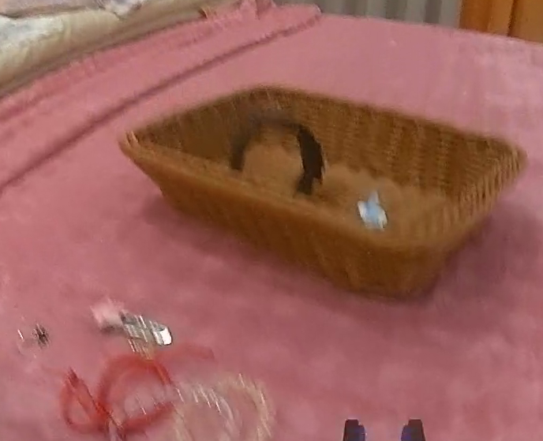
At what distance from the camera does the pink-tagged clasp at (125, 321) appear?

Close to 28.7 cm.

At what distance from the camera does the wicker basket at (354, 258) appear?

Close to 27.1 cm.

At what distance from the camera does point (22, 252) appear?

Close to 37.6 cm.

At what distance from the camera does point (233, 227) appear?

Close to 35.7 cm.

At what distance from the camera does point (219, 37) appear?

Close to 105.1 cm.

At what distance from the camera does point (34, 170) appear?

Close to 52.0 cm.

